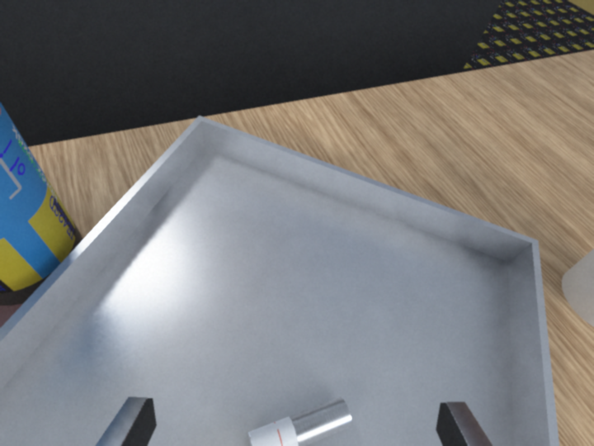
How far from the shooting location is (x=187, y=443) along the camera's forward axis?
0.549 ft

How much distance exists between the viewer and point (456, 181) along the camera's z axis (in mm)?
317

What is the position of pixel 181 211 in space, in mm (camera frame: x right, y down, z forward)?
(-82, -8, 246)

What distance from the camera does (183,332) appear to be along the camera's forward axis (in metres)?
0.20

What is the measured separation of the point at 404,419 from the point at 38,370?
7.58 inches

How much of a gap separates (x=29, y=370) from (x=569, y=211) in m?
0.42

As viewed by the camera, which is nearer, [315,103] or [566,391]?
[566,391]

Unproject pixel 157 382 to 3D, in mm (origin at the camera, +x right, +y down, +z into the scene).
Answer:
(-72, 83, 181)

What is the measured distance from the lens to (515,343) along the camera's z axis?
22.0cm

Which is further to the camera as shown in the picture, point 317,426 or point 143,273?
point 143,273

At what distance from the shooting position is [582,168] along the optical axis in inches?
14.10

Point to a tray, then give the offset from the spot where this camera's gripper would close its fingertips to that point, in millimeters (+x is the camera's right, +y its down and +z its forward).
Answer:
(280, 310), offset (-10, -5, 106)

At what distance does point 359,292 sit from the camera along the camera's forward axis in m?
0.23

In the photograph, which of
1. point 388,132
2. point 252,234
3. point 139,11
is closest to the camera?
point 252,234

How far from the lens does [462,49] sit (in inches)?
32.71

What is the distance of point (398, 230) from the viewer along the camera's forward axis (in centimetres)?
26.6

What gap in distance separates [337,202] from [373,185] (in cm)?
3.3

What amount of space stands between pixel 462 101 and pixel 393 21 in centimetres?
36.8
